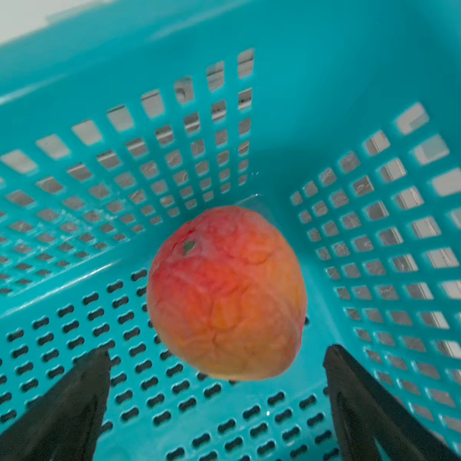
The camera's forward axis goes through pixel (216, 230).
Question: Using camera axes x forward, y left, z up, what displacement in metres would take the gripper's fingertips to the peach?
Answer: (-0.005, -0.004, 0.026)

